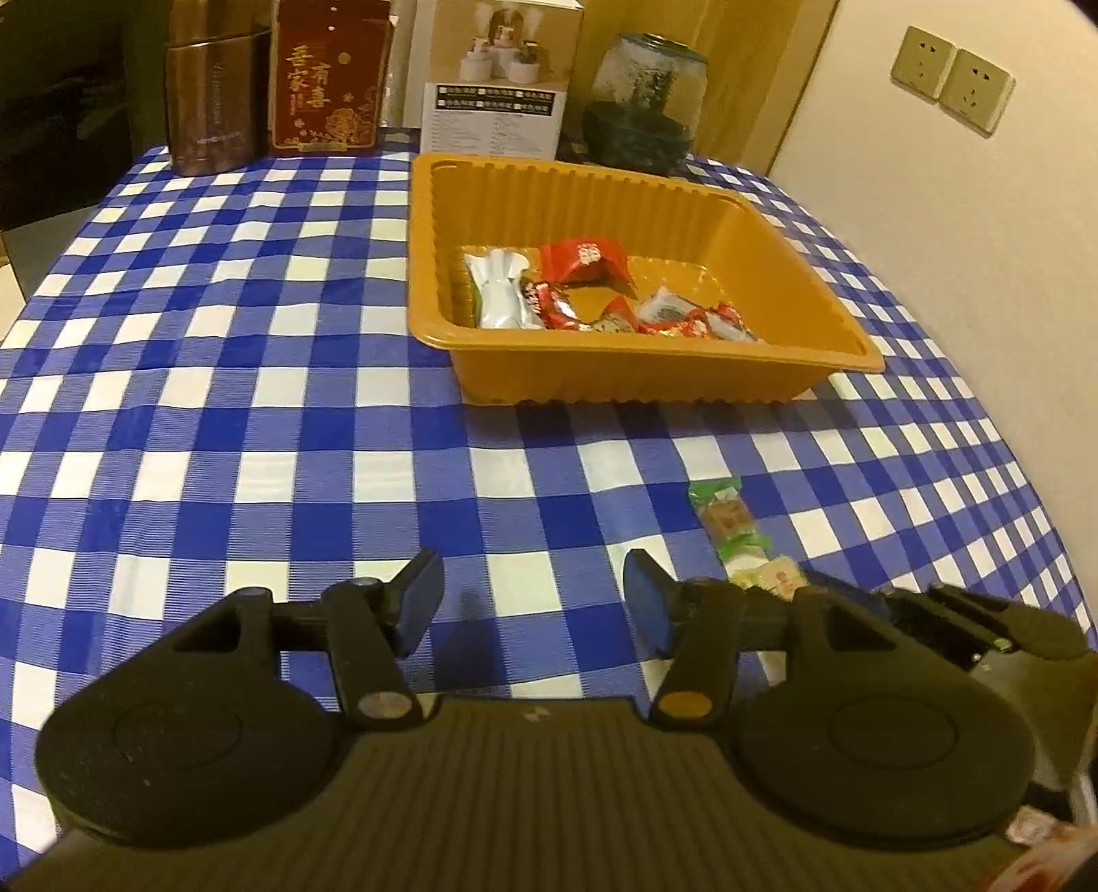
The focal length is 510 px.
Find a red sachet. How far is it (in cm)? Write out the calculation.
Pixel: (569, 261)
Endpoints: (541, 261), (626, 260)
Size in the image = sqrt((626 - 541)**2 + (261 - 260)**2) = 85 px
True size ~ 6.0 cm
Depth = focal length * true size / size in the image = 510 * 6.0 / 85 = 36.0 cm
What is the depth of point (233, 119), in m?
0.351
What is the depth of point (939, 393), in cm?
38.4
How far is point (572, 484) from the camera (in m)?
0.243
